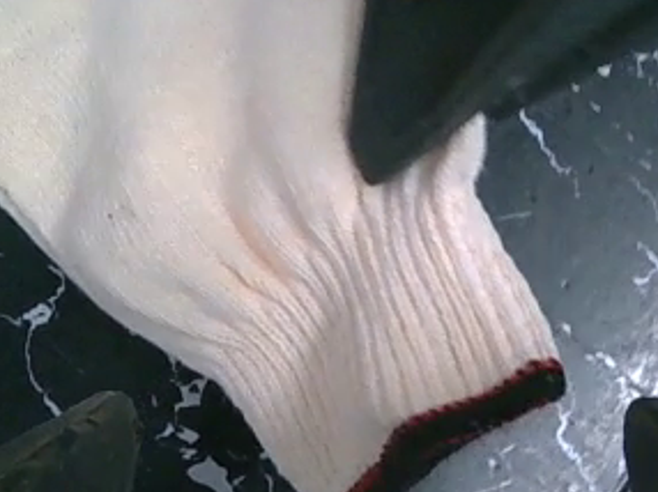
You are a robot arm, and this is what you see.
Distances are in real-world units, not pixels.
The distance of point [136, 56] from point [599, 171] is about 4.9 in.
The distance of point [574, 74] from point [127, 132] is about 4.0 in.
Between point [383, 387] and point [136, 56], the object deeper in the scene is point [136, 56].
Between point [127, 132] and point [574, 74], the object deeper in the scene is point [127, 132].
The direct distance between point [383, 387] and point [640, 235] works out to 4.0 in.
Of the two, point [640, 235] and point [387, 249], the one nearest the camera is point [387, 249].
